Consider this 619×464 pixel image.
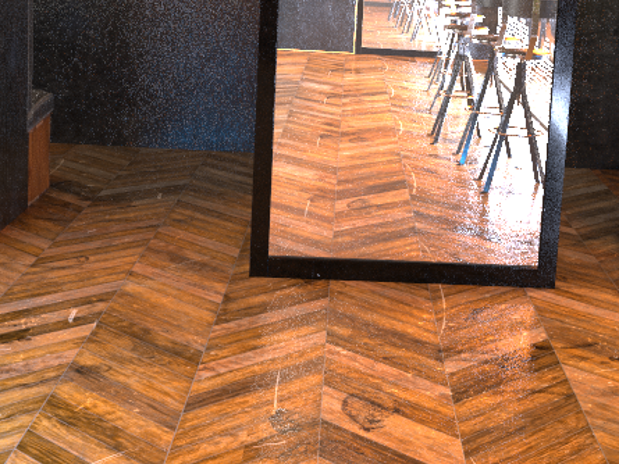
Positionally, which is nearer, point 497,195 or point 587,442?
point 587,442

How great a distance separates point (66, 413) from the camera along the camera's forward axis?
3.69 metres

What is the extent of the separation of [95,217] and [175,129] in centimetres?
187

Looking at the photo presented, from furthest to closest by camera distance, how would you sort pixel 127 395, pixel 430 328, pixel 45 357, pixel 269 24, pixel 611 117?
pixel 611 117
pixel 269 24
pixel 430 328
pixel 45 357
pixel 127 395

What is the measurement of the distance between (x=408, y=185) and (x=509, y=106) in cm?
52

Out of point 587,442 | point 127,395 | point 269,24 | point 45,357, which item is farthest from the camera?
point 269,24

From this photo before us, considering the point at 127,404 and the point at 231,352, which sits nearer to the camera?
the point at 127,404

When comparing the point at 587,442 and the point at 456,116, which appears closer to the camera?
the point at 587,442

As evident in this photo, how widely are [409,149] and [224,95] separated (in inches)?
115

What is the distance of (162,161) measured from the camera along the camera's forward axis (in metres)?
7.37

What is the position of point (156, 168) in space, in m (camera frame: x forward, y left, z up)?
(7.17, 0.86, 0.37)

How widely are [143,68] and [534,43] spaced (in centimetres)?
342

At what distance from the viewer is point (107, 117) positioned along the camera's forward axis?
7.76m

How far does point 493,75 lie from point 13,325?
203cm

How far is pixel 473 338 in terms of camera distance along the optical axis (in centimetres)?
443

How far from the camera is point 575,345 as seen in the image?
4380 mm

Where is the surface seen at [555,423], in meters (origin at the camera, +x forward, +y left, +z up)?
(3.69, -0.73, -0.57)

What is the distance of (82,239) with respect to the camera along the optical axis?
558 centimetres

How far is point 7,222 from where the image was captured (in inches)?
227

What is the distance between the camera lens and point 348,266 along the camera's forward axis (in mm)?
5070

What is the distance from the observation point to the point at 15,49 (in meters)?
5.69

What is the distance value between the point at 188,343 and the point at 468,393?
3.25 ft

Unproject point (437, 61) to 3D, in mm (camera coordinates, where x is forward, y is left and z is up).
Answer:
(4880, -508, 679)
